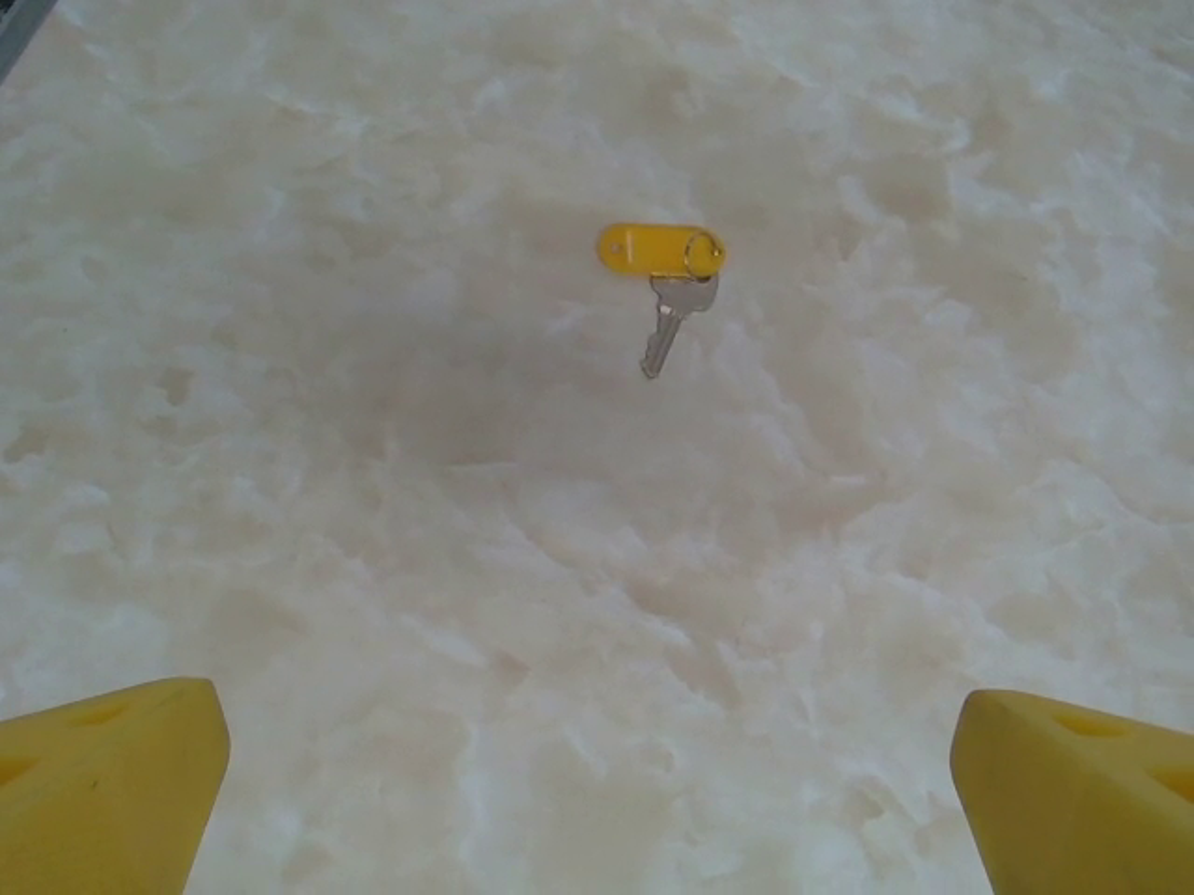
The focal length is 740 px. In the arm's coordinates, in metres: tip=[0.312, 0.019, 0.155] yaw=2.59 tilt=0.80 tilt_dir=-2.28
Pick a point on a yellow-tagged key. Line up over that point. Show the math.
Yellow-tagged key: pixel (640, 250)
Going straight down, the gripper lands at: (518, 712)
Gap right in the picture ≈ 0.041 m
Gap up in the picture ≈ 0.166 m
Picture right, in the arm's axes = (cos(yaw), sin(yaw)) = (cos(2.59), sin(2.59)) = (-0.852, 0.524)
Picture up, in the arm's axes = (-sin(yaw), cos(yaw)) = (-0.524, -0.852)
Move = gap right × picture right + gap up × picture up = 0.041 × (-0.852, 0.524) + 0.166 × (-0.524, -0.852) = (-0.122, -0.120) m
Goal = tip + move = (0.312, 0.019) + (-0.122, -0.120) = (0.190, -0.101) m
Length of the move = √((-0.122)² + (-0.120)²) = 0.171 m
Lined up already (within 0.02 m)? 0.171 ≥ 0.02, so no
